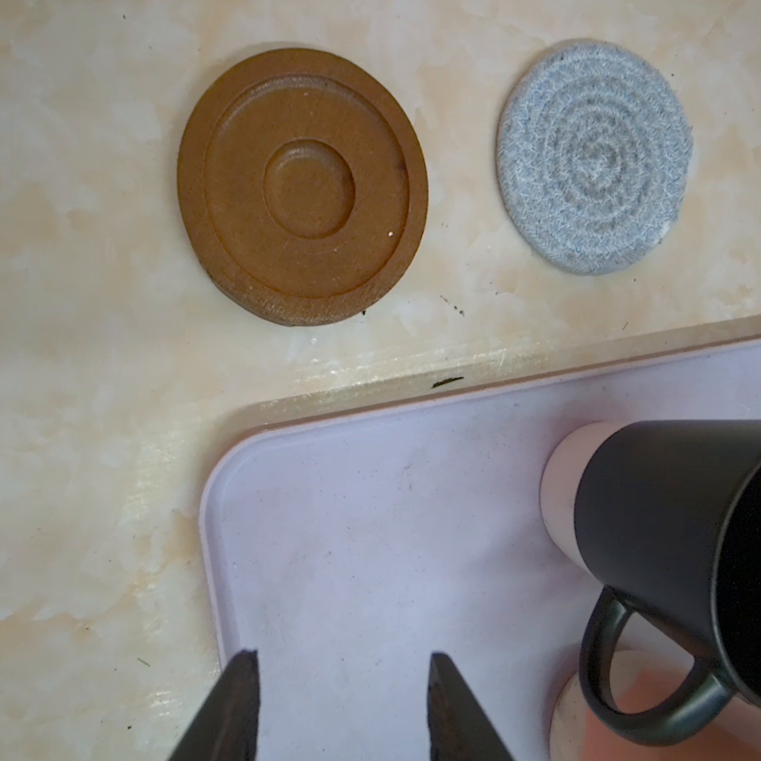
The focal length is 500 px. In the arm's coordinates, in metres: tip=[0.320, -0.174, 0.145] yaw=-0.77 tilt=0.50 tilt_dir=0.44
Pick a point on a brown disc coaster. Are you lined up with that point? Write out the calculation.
Brown disc coaster: pixel (300, 151)
Spot straight below the gripper: (282, 513)
Gap right in the image ≈ 0.008 m
Gap up in the image ≈ 0.148 m
Image right, in the arm's axes = (cos(yaw), sin(yaw)) = (cos(-0.77), sin(-0.77)) = (0.718, -0.696)
Image up, in the arm's axes = (-sin(yaw), cos(yaw)) = (0.696, 0.718)
Move = gap right · image right + gap up · image up = 0.008 · (0.718, -0.696) + 0.148 · (0.696, 0.718) = (0.109, 0.101) m
Target = tip + move = (0.320, -0.174) + (0.109, 0.101) = (0.429, -0.073) m
Length of the move = √(0.109² + 0.101²) = 0.149 m
Lined up (within 0.02 m)? 0.149 ≥ 0.02, so no
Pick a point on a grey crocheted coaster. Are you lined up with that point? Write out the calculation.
Grey crocheted coaster: pixel (597, 136)
Spot straight below the gripper: (282, 513)
Gap right in the image ≈ 0.155 m
Gap up in the image ≈ 0.167 m
Image right, in the arm's axes = (cos(yaw), sin(yaw)) = (cos(-0.77), sin(-0.77)) = (0.718, -0.696)
Image up, in the arm's axes = (-sin(yaw), cos(yaw)) = (0.696, 0.718)
Move = gap right · image right + gap up · image up = 0.155 · (0.718, -0.696) + 0.167 · (0.696, 0.718) = (0.228, 0.012) m
Target = tip + move = (0.320, -0.174) + (0.228, 0.012) = (0.548, -0.162) m
Length of the move = √(0.228² + 0.012²) = 0.228 m
Lined up (within 0.02 m)? 0.228 ≥ 0.02, so no
